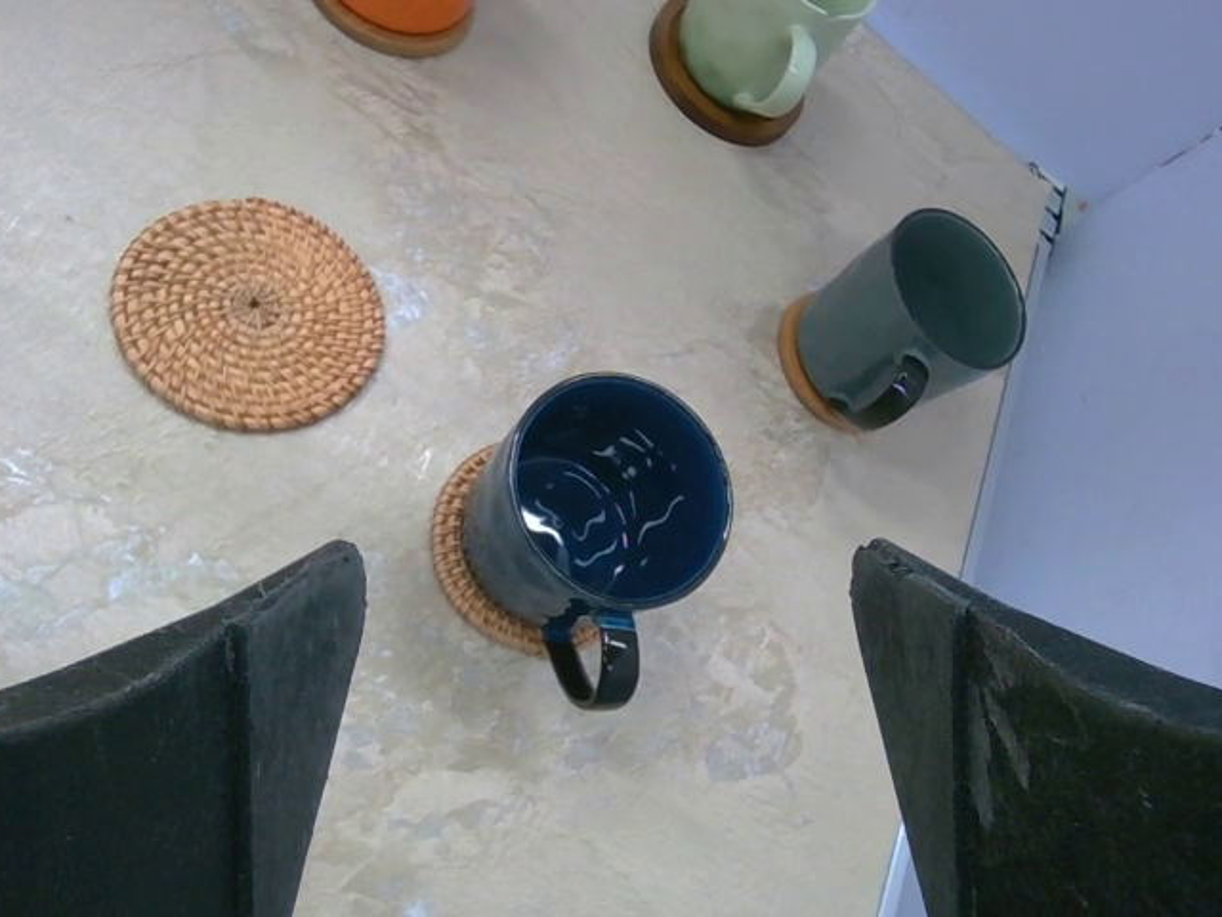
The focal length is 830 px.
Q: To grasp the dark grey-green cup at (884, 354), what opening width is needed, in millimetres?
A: 81 mm
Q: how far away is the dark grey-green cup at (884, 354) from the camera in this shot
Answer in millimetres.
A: 410 mm
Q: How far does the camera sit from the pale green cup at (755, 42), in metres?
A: 0.455 m
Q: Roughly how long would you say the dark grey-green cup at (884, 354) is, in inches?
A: 4.5 in
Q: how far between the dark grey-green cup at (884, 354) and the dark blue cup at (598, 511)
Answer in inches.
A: 6.4 in
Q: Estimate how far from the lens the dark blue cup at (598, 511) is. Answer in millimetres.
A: 379 mm
